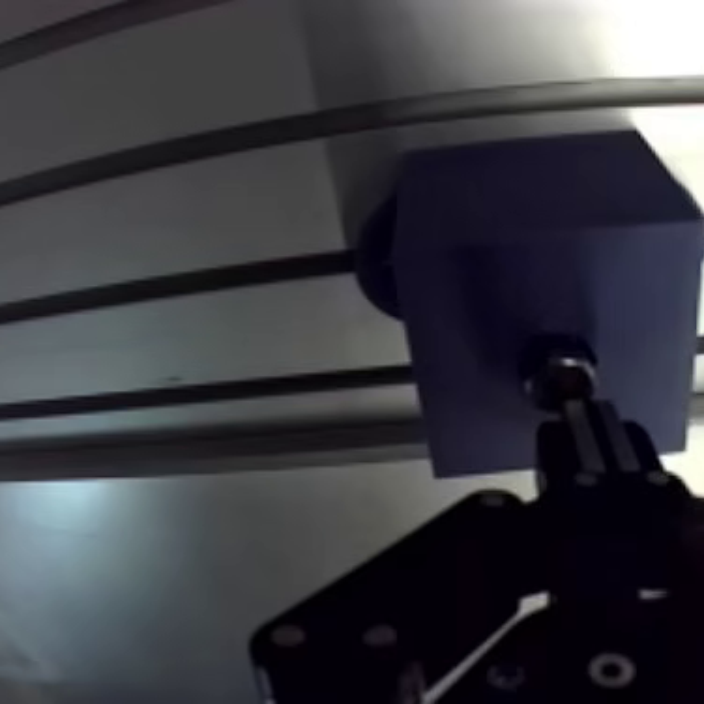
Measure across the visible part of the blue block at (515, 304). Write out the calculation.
Real size ≈ 7.3 cm
Endpoints: (404, 316), (698, 286)
Size in the image = √((698 - 404)² + (316 - 286)²) = 296 px
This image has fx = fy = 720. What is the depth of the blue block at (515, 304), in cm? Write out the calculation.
Distance from the camera = focal length · real size / size in the image = 720 · 7.3 / 296 = 17.8 cm
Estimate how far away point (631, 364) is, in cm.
18.4
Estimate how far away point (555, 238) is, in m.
0.164
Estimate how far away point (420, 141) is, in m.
0.219
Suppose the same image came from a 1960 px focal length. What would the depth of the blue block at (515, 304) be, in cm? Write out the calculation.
Distance from the camera = focal length · real size / size in the image = 1960 · 7.3 / 296 = 48.3 cm
